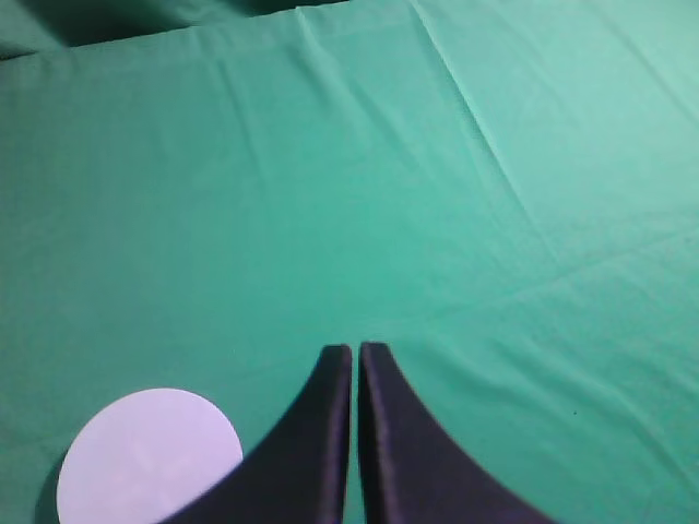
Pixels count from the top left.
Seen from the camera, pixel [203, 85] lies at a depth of 525 millimetres.
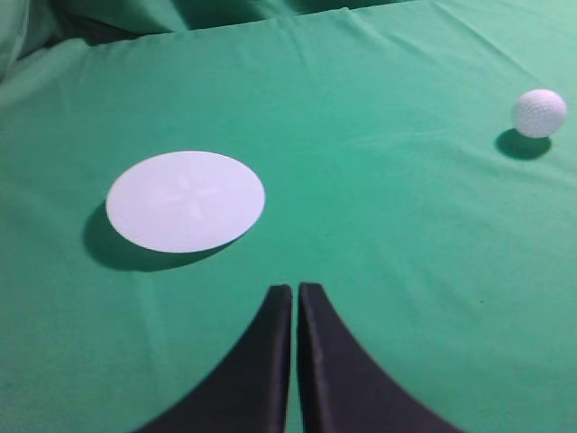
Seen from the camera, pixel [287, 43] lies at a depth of 586 millimetres.
